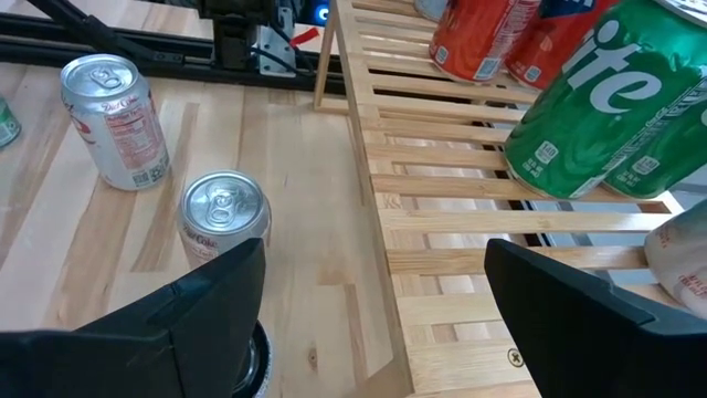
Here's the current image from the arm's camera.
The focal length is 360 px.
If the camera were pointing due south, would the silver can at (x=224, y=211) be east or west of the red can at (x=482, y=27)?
East
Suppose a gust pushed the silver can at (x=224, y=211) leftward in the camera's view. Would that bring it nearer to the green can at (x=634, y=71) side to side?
No
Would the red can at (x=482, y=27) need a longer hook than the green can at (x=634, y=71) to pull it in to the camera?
Yes
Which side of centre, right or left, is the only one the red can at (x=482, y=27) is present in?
Right
